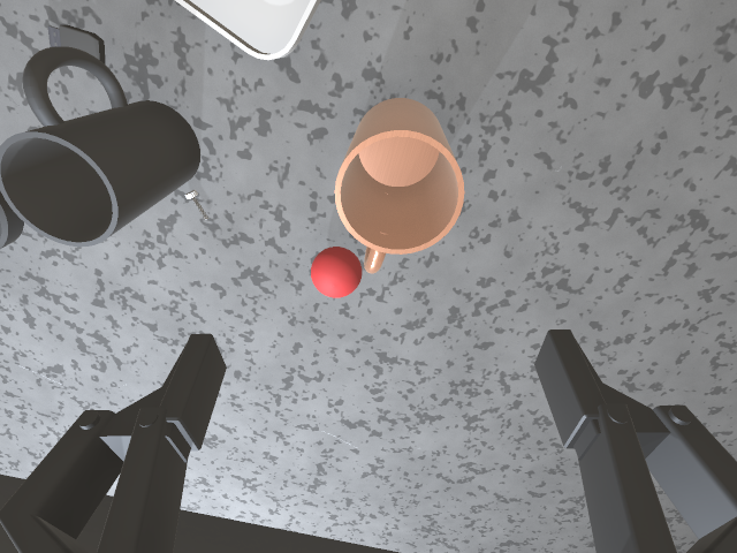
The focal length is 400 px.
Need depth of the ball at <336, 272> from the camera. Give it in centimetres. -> 31.7 cm.
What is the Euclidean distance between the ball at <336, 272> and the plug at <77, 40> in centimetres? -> 23.5 cm.
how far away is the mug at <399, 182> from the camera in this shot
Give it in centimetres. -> 31.3 cm.
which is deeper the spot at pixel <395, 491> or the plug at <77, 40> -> The spot at pixel <395, 491>.
